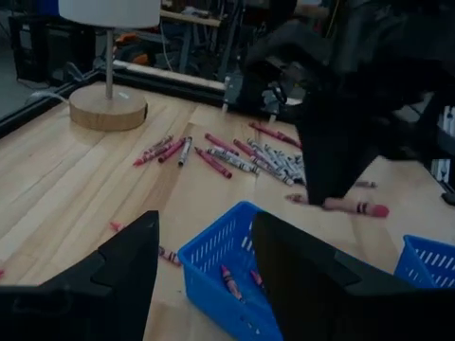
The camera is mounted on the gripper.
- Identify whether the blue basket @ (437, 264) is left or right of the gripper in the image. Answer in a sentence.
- In this image, the blue basket @ (437, 264) sits on the gripper's right.
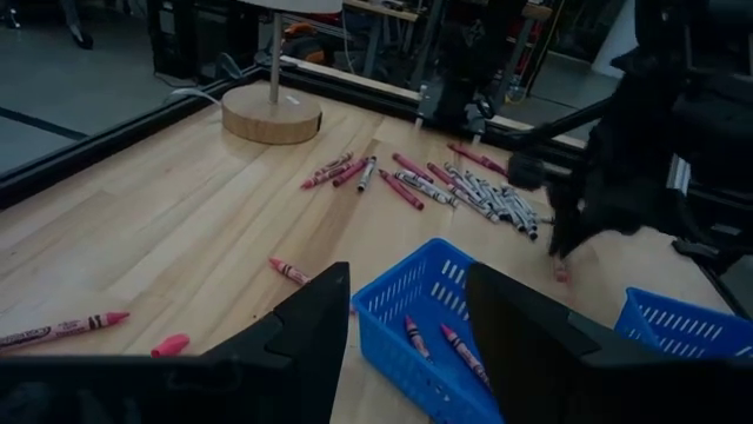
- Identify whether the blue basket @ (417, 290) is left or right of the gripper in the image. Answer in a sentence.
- In this image, the blue basket @ (417, 290) sits on the gripper's right.
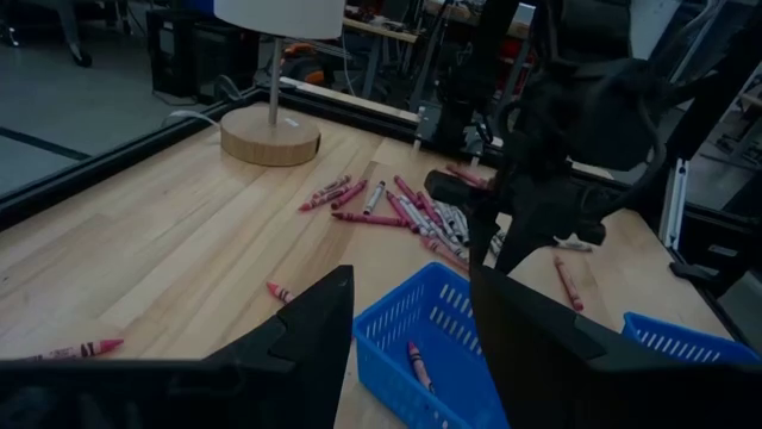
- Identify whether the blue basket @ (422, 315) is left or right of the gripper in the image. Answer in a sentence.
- In this image, the blue basket @ (422, 315) sits on the gripper's right.
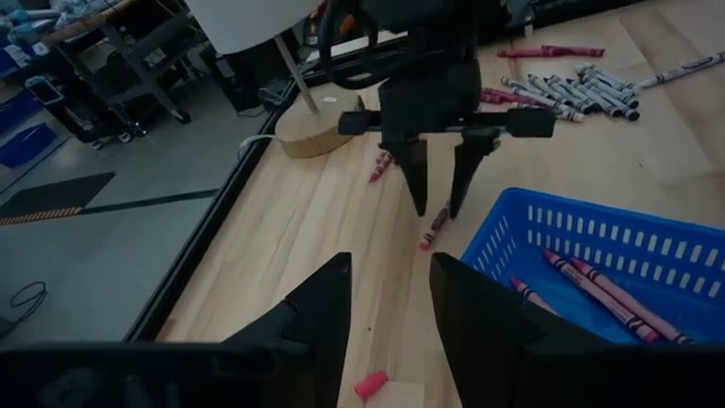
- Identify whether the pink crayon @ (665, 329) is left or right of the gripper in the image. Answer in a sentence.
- In this image, the pink crayon @ (665, 329) sits on the gripper's right.
